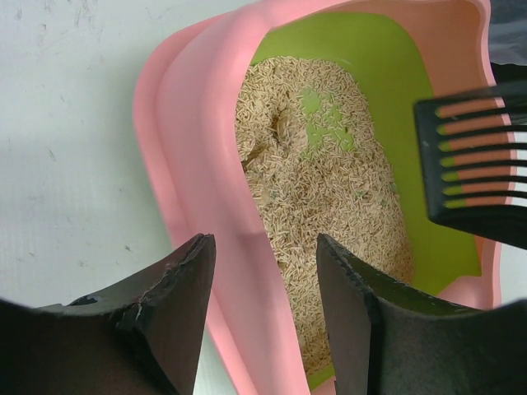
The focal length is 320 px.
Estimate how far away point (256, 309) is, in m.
0.170
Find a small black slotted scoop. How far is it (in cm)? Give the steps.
Location: (473, 158)
Edges: (470, 91), (470, 233)
Span in pixels = 233 - 91 = 142 px
True span: about 8.5 cm
Distance from the camera = focal length * true span / span in pixels = 320 * 8.5 / 142 = 19.2 cm
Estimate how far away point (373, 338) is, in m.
0.068
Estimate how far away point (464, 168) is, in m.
0.196
